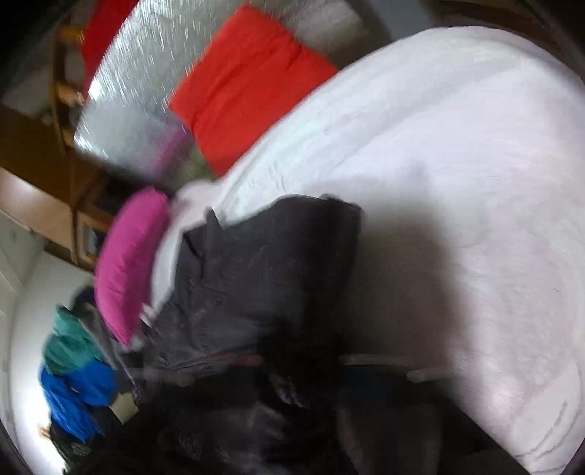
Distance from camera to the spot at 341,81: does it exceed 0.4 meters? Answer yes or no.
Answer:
no
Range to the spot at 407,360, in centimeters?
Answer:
Looks like 9.0 centimeters.
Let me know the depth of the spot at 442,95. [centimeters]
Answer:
Close to 11.2 centimeters.
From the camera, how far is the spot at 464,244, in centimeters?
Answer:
About 8.6 centimeters.
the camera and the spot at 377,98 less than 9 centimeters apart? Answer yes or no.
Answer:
no
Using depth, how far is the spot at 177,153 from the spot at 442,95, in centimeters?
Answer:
My estimate is 82.7 centimeters.
